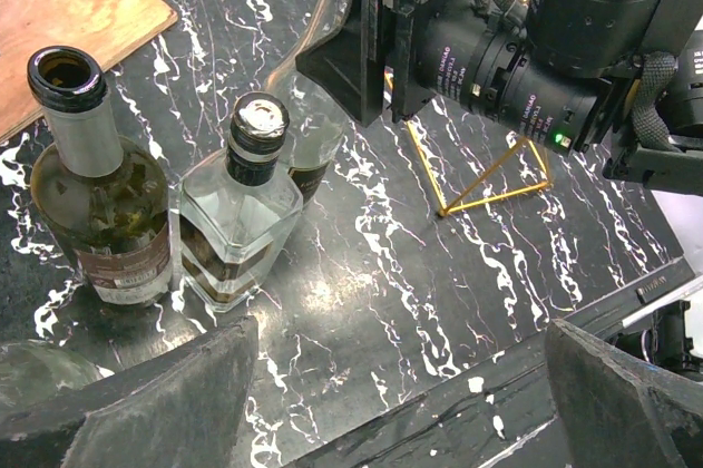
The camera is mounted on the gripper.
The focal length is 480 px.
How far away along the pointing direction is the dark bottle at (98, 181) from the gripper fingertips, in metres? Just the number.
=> 0.13
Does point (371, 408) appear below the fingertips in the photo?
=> yes
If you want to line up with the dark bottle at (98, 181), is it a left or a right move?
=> left
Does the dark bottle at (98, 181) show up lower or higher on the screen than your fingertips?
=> higher
